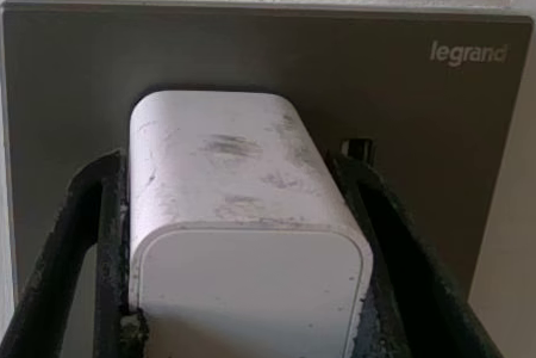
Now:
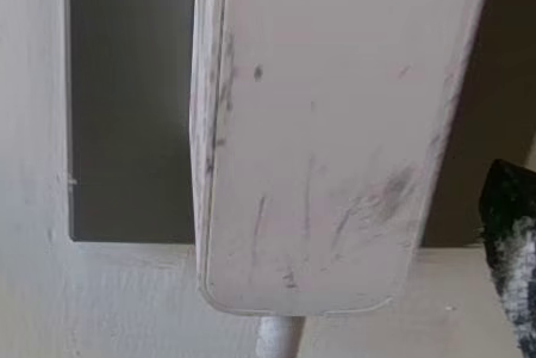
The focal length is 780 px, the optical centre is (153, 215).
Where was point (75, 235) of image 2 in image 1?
out of view
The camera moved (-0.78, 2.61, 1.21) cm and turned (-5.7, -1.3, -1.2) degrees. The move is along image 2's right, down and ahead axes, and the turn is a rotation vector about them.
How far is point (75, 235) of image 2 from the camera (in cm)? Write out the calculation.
Same point in image 1: out of view, so can't triangulate
Depth ≈ 16.7 cm
